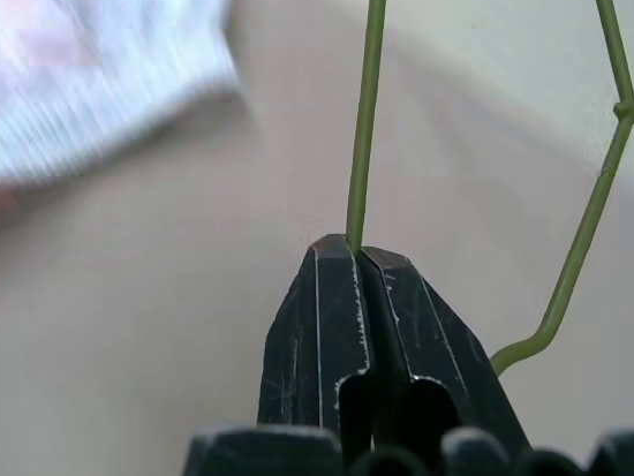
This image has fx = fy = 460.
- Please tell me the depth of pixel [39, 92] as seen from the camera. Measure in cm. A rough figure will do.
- 15 centimeters
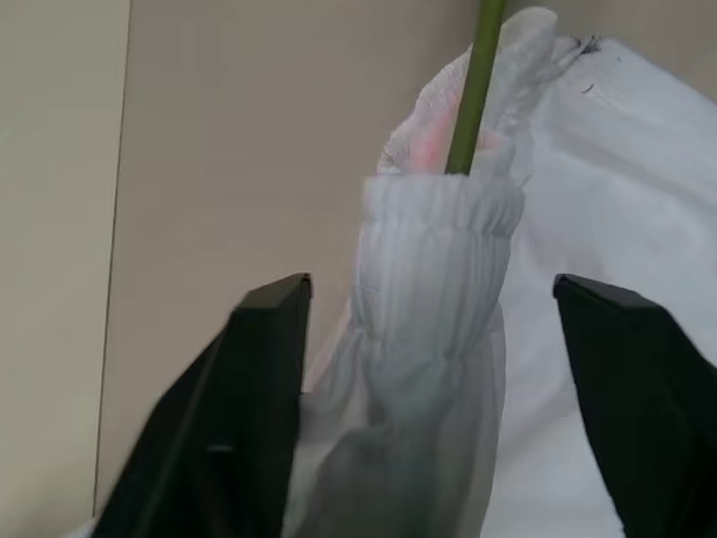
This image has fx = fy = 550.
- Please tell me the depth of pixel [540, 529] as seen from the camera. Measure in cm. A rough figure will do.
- 19 centimeters
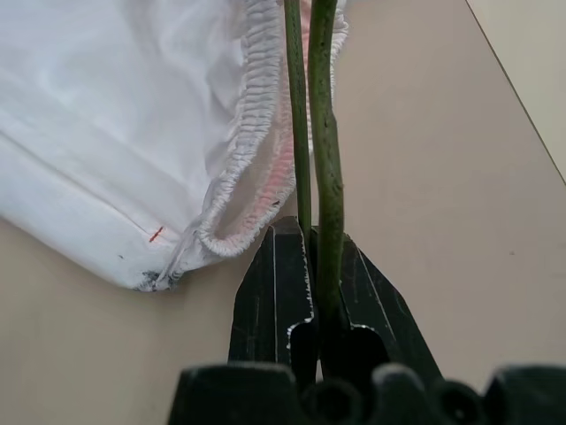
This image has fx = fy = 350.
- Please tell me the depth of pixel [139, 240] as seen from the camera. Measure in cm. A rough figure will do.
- 15 centimeters
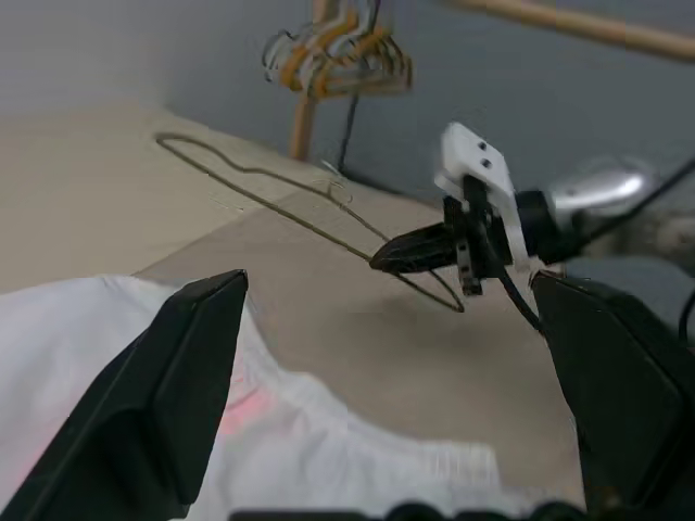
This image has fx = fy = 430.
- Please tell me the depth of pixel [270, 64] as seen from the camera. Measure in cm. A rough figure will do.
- 62 centimeters
